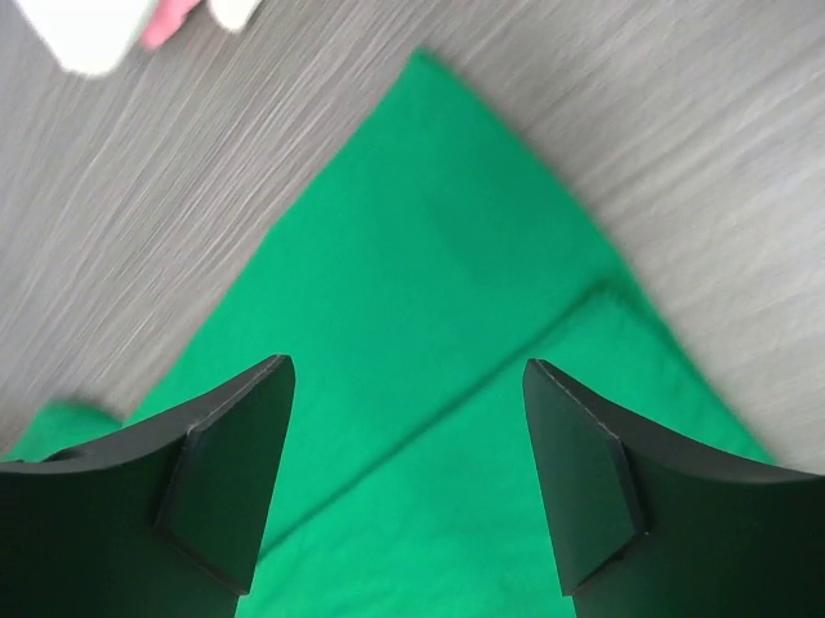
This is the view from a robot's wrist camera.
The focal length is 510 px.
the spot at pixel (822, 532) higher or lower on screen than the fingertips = lower
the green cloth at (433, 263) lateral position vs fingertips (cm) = 1.2 right
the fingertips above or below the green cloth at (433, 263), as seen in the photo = below
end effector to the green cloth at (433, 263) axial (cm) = 9.8
